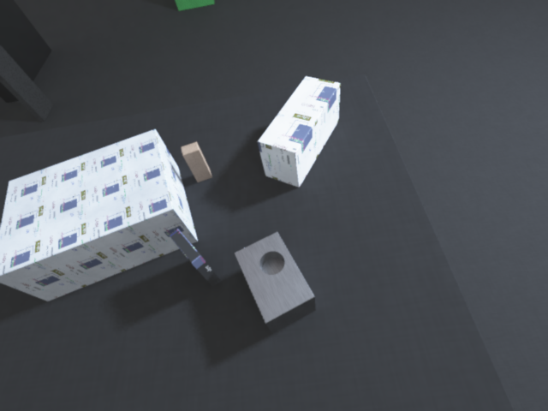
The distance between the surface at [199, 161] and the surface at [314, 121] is 0.169 m.
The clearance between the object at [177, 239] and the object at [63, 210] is 0.021 m.
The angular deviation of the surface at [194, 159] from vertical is 0°.
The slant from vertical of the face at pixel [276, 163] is 0°.
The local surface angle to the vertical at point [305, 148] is 0°.
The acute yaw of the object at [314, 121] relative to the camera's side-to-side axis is 61°.
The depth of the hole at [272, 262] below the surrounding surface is 0.017 m.
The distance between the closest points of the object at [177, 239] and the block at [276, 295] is 0.030 m.
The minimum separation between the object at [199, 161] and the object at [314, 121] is 0.083 m.
